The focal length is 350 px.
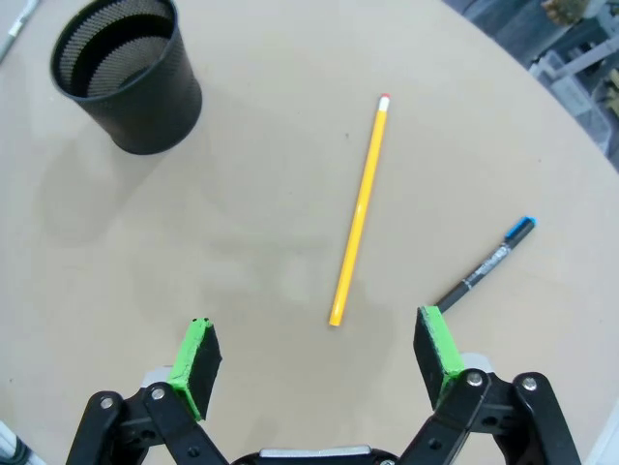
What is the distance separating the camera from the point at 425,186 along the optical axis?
0.266 metres

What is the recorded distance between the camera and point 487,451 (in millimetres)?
258

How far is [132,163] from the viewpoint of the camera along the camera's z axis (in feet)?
0.774

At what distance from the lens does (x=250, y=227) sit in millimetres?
245

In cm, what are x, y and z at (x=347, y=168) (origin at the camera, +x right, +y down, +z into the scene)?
(2.8, -5.4, 25.8)

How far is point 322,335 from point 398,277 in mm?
71

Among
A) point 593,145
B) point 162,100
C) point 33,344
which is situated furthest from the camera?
point 593,145

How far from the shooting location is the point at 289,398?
239 mm

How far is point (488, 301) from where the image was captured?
26.7cm

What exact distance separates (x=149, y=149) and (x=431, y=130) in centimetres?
22.3

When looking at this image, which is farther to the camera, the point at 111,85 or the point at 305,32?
the point at 305,32

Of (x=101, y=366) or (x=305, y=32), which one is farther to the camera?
(x=305, y=32)

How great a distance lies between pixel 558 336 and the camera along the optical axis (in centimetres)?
27.6

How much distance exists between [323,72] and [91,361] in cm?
29.2

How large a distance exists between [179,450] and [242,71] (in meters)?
0.261

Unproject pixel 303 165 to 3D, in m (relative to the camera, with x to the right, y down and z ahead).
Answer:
(-0.005, -0.055, 0.254)

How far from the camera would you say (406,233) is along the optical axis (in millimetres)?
261
